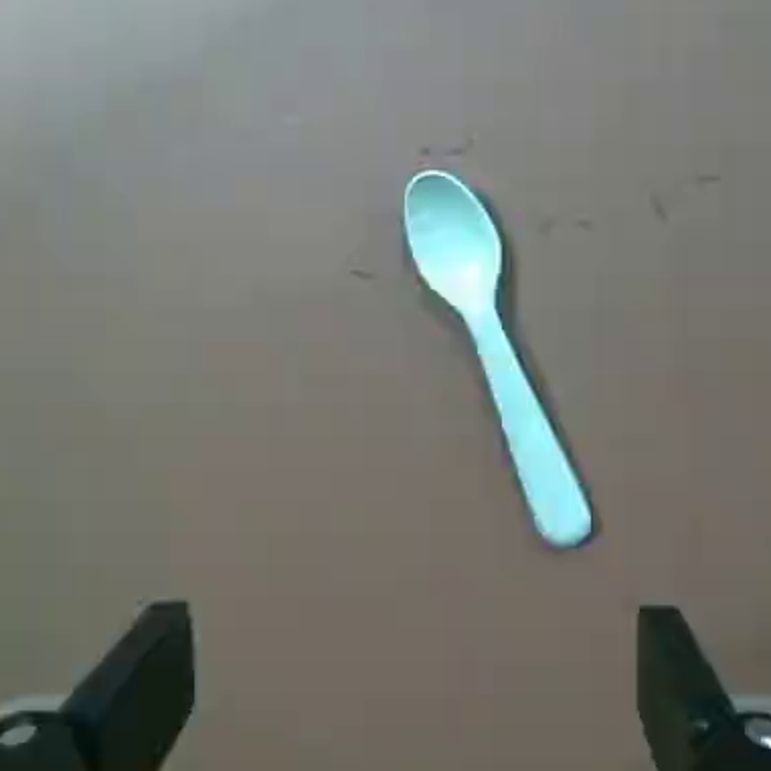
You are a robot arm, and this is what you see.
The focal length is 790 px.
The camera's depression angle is 67°.
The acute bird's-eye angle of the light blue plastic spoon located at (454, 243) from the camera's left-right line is 63°.
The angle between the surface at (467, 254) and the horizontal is 3°.
